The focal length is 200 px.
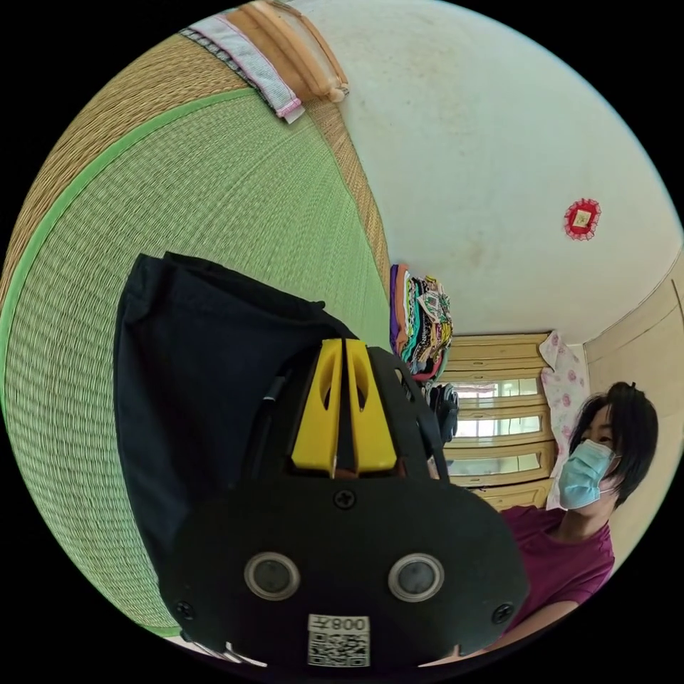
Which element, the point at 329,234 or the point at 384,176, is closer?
the point at 329,234

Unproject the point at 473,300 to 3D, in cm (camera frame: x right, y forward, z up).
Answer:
(128.8, 175.0, 48.3)

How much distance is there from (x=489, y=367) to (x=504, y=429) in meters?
0.85

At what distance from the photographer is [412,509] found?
0.04 metres

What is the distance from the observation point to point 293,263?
31.9 centimetres

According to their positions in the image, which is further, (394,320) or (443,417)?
(443,417)

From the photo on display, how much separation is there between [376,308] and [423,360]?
0.81 meters

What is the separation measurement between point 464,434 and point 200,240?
289.1 cm

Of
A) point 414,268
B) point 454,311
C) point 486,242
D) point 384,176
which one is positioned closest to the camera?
point 384,176

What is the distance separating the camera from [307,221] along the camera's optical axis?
0.35 m

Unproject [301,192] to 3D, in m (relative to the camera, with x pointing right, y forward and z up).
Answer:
(-0.089, 0.326, 0.315)

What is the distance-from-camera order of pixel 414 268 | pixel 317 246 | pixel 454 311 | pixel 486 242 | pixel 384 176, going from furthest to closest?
1. pixel 454 311
2. pixel 414 268
3. pixel 486 242
4. pixel 384 176
5. pixel 317 246

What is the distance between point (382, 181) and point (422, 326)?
2.934 feet

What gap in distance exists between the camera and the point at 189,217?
0.14 m

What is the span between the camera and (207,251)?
16.7 cm

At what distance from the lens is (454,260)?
129.6cm

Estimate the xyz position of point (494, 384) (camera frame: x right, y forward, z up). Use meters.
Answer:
(1.974, 2.196, -0.478)

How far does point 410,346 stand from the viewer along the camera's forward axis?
50.66 inches

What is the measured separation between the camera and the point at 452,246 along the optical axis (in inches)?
46.12

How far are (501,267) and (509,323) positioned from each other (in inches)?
49.07

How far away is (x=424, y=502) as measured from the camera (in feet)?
0.15

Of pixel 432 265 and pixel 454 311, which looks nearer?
pixel 432 265

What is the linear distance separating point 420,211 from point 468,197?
0.989 feet
